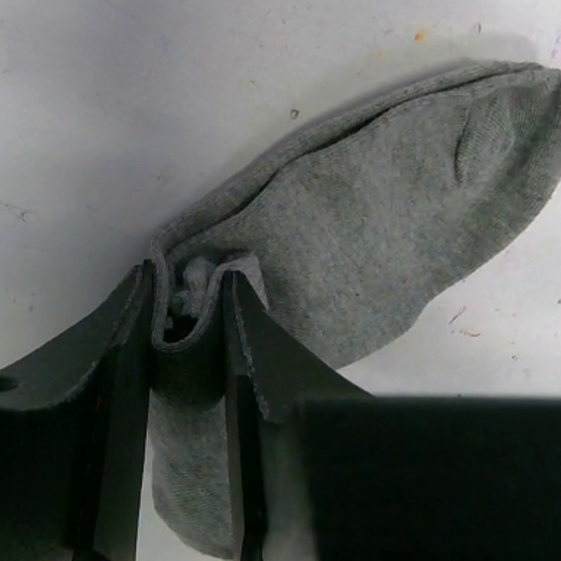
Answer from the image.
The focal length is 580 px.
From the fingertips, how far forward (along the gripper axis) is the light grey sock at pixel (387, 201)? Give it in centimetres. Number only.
3.6
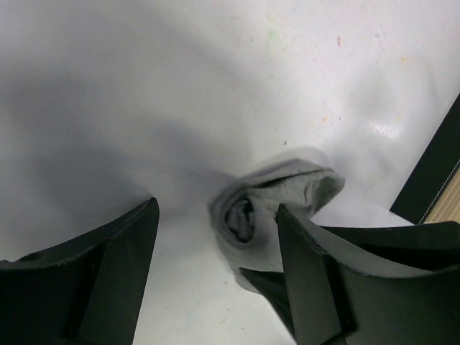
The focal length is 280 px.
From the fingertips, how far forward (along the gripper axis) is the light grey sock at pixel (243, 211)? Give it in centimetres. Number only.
2.0
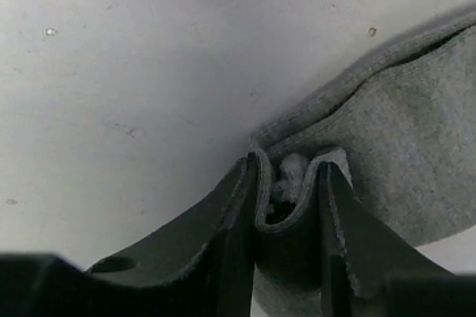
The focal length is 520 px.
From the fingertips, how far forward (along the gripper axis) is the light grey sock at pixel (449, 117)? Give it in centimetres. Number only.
2.9
